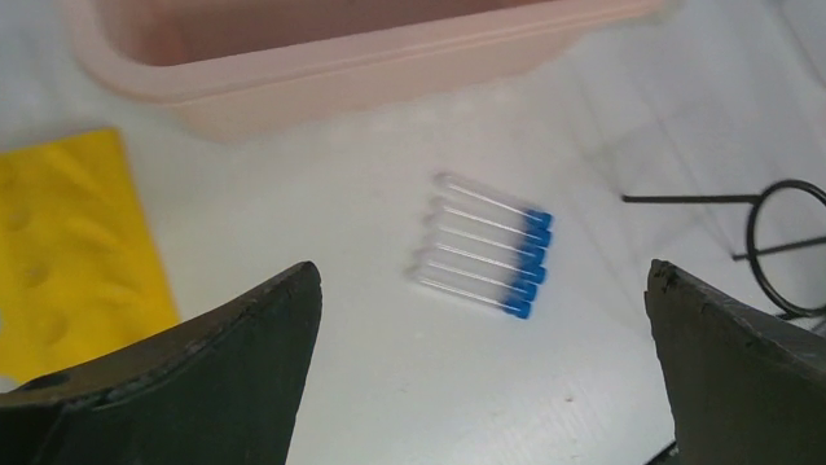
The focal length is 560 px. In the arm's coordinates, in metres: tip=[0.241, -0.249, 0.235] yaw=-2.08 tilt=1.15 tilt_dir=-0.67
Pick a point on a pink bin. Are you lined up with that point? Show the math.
Pink bin: at (269, 11)
Going straight down, the gripper lands at: (370, 315)
Gap right in the picture ≈ -0.078 m
Gap up in the picture ≈ 0.201 m
Picture right, in the arm's axes = (cos(yaw), sin(yaw)) = (cos(-2.08), sin(-2.08)) = (-0.487, -0.873)
Picture up, in the arm's axes = (-sin(yaw), cos(yaw)) = (0.873, -0.487)
Move = gap right × picture right + gap up × picture up = -0.078 × (-0.487, -0.873) + 0.201 × (0.873, -0.487) = (0.213, -0.030) m
Goal = tip + move = (0.241, -0.249) + (0.213, -0.030) = (0.454, -0.279) m
Length of the move = √(0.213² + (-0.030)²) = 0.215 m
Lined up (within 0.02 m)? 0.215 ≥ 0.02, so no
